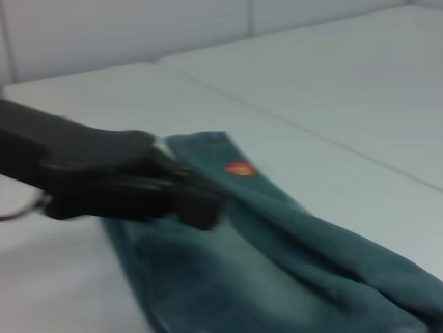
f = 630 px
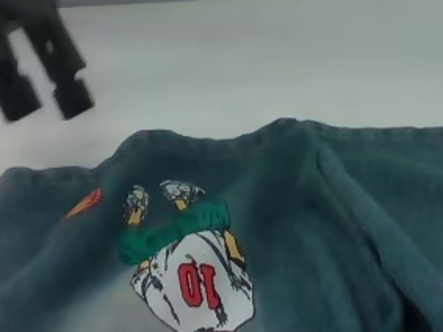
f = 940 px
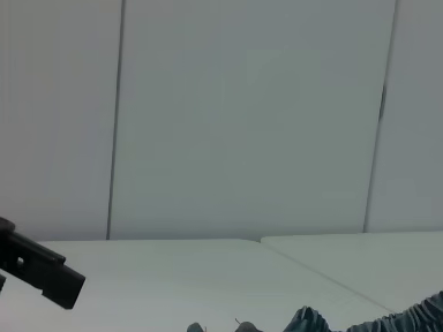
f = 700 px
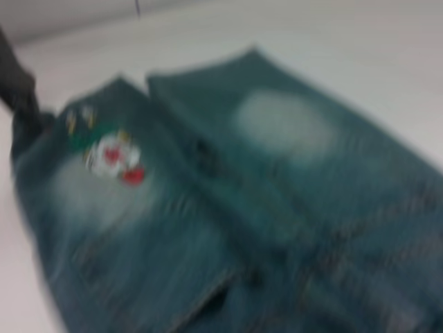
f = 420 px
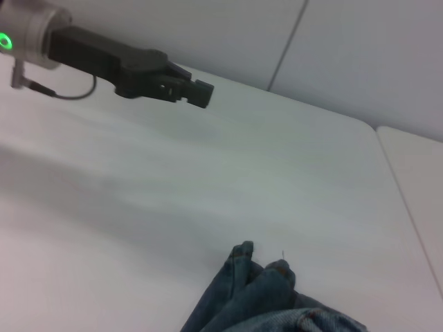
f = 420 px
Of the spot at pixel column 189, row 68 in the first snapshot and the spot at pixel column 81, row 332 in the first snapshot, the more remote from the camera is the spot at pixel column 189, row 68 in the first snapshot.
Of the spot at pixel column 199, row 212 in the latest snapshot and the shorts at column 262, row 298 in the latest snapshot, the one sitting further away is the spot at pixel column 199, row 212 in the latest snapshot.
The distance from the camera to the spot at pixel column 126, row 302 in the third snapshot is 64.4cm.
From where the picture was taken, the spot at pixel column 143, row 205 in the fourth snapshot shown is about 41.4cm away.
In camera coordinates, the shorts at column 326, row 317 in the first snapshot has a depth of 39.3cm.
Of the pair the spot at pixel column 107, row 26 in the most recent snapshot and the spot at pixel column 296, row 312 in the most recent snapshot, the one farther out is the spot at pixel column 107, row 26 in the most recent snapshot.
